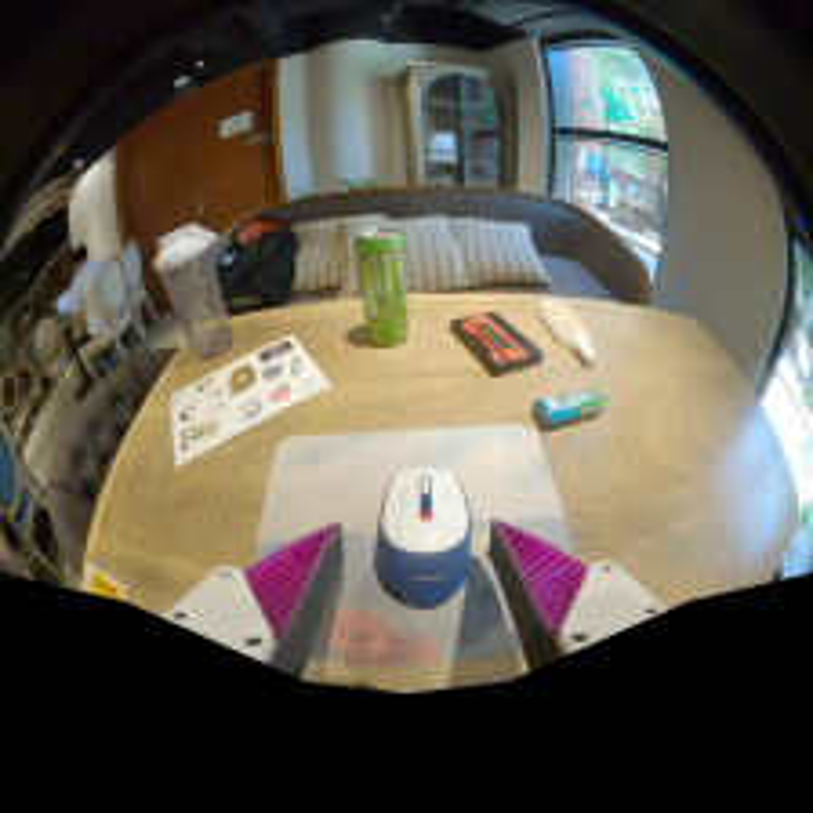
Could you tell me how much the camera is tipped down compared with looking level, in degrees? 45 degrees
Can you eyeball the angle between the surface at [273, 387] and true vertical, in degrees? 90 degrees
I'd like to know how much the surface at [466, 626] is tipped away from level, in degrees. 1 degree
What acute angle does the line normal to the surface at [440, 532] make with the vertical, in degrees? 2 degrees
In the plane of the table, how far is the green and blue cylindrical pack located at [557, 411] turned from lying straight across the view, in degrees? 8 degrees
